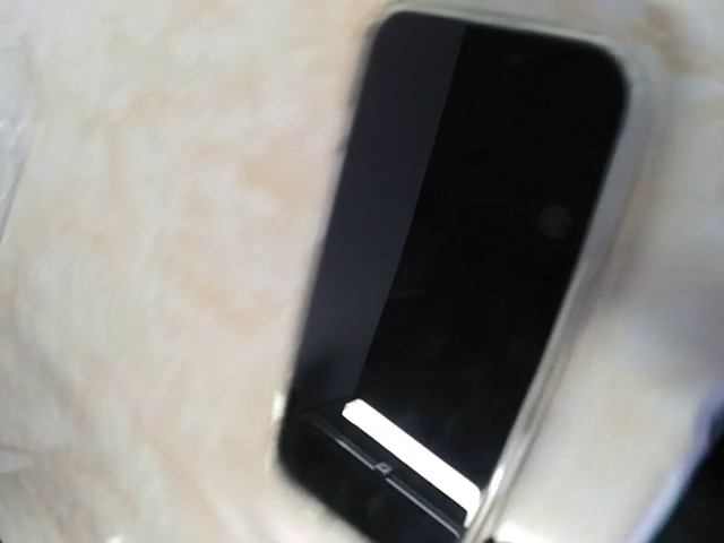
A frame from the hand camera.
Query: Give the depth of pixel column 463, row 266 relative to the camera. Tell me briefly.
Result: Maybe 5.2 in.
Query: Please estimate how far pixel column 463, row 266 lies from pixel column 290, row 453. Tell me briefly.
Result: Close to 3.5 in.
Query: If I'm looking through this camera, how far away is pixel column 570, row 101? Tell me briefly.
Result: 4.4 in or so.
Query: How far is pixel column 570, row 101 away from pixel column 610, row 242? Answer in a sentence.
Result: My estimate is 1.2 in.
Query: What's the range from the camera to pixel column 627, row 277? Answer in a sentence.
Result: It's roughly 4.6 in from the lens.
Query: please estimate depth for pixel column 718, row 394
Answer in a sentence.
Result: The camera is 4.0 in from pixel column 718, row 394.
Query: Tell me whether pixel column 290, row 453 is closer to the camera than pixel column 634, row 450.
Result: Nope.
Query: I want to know how far pixel column 610, row 242 is from the camera. Answer in a sentence.
Result: The depth is 4.6 in.
